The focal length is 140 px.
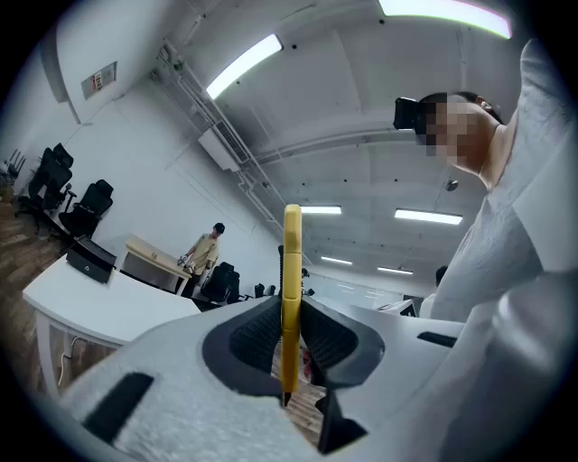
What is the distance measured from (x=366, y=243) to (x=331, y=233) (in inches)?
50.95

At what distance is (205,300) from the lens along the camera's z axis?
2.71 m

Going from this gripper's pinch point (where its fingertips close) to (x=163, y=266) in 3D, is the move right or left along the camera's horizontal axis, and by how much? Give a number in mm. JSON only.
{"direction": "left", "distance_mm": 1602}

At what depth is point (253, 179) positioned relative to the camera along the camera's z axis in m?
2.84

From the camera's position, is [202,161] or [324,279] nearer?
[202,161]

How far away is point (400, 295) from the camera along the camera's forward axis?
4.12 metres

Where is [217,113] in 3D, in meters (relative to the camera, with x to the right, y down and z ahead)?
(-1.322, -2.169, 1.901)

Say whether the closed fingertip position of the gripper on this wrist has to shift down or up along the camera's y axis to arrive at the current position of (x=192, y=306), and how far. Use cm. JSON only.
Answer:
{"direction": "down", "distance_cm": 49.8}

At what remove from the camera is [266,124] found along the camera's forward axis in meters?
2.03

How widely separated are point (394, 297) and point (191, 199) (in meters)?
7.11

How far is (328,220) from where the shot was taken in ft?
13.80

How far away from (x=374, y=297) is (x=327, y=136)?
5.69 metres

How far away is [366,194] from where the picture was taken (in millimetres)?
2753

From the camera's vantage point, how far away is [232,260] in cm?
335.3

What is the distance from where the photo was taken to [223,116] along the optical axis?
160.5cm

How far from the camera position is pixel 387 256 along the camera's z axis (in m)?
4.59

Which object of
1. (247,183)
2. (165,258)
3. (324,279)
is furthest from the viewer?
(324,279)

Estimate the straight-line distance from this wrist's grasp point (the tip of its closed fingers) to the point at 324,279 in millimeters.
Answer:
6373

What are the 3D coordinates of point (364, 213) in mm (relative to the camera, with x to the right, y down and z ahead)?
(1986, -425, 3288)

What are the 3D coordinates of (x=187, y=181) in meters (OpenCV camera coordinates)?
(-1.949, -0.925, 2.206)

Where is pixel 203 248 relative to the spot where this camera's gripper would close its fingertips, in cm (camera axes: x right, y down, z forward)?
(-137.6, 25.5, 188.0)

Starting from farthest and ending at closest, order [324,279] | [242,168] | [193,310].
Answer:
[324,279] > [242,168] > [193,310]

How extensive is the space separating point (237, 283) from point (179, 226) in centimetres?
199.2

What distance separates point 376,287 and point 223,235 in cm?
579.9

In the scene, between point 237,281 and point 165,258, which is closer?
point 165,258

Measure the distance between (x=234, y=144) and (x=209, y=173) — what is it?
3.044 feet
